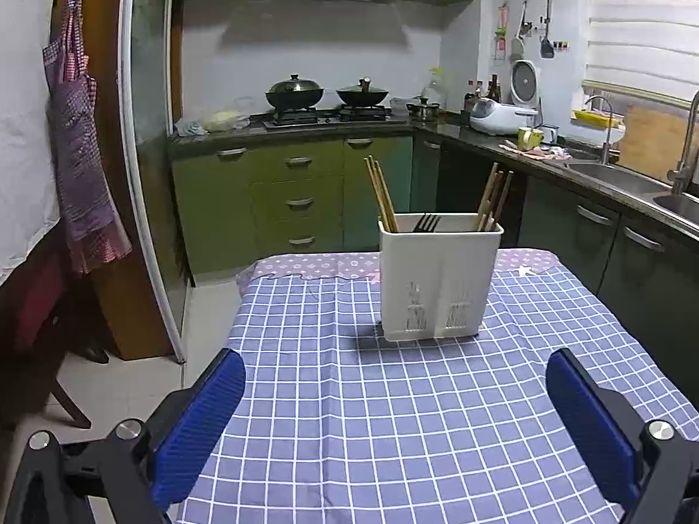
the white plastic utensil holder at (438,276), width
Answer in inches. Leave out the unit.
5.4
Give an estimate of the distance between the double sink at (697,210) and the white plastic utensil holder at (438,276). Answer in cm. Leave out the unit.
103.6
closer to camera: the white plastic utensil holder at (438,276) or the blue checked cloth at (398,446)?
blue checked cloth
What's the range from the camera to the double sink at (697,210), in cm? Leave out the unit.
88.4
